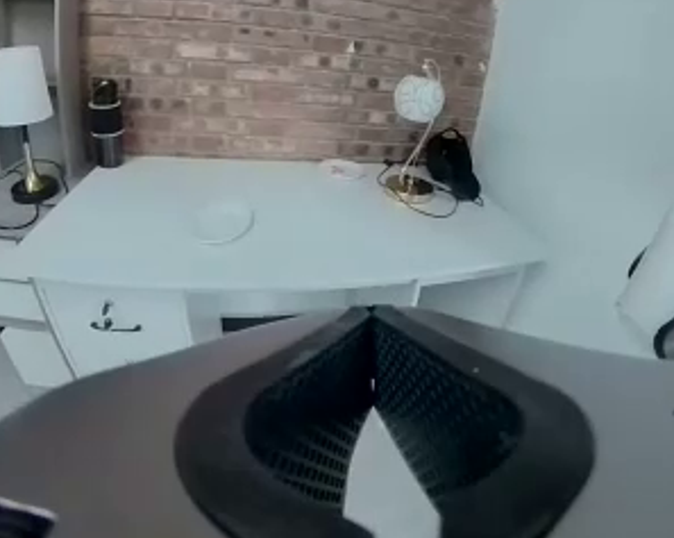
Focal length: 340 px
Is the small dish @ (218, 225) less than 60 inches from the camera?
yes
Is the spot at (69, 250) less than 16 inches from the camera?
no
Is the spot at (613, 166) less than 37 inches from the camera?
yes
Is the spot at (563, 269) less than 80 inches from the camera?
yes
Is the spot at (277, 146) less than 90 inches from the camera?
yes
